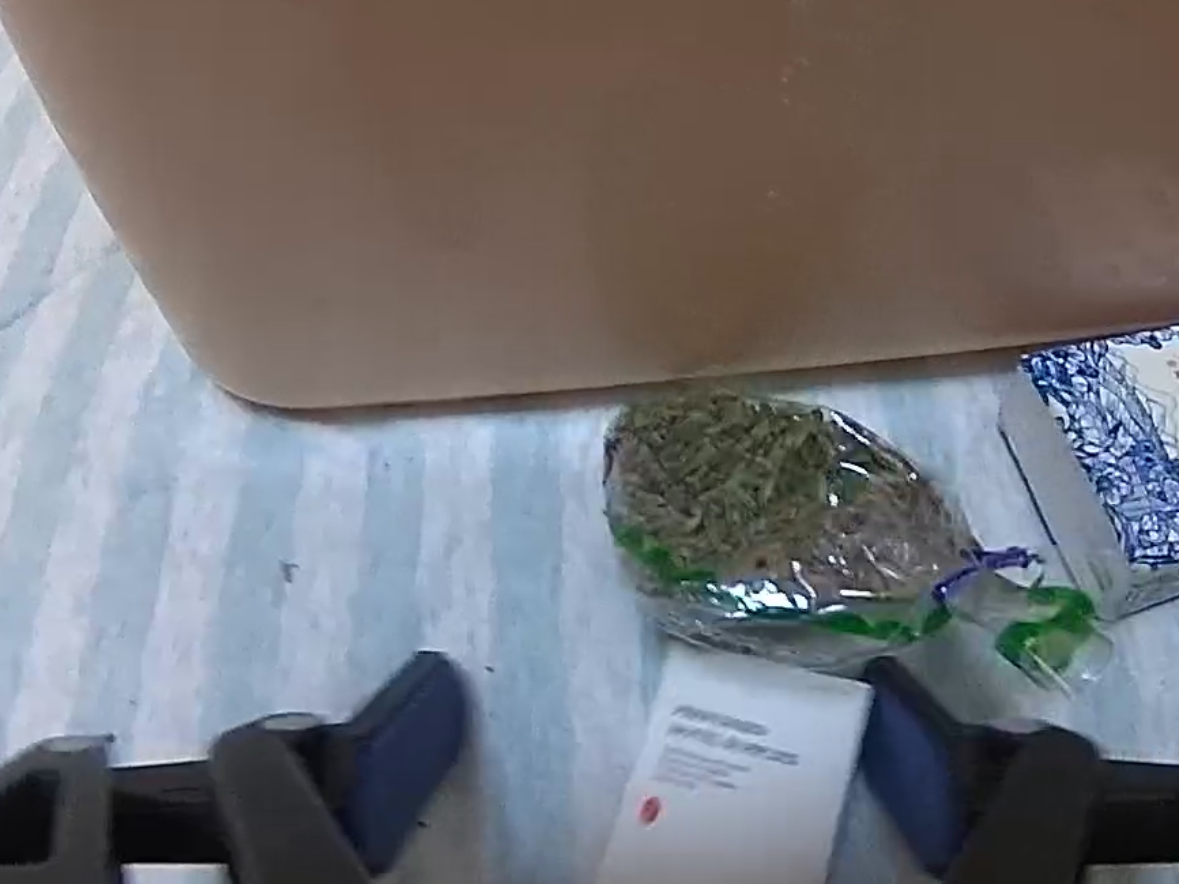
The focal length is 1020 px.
The depth at the blue patterned box is 6.3 in.
In camera coordinates, the green packet has a depth of 5.5 in.
A grasp on the green packet requires a jaw opening of about 1.4 in.
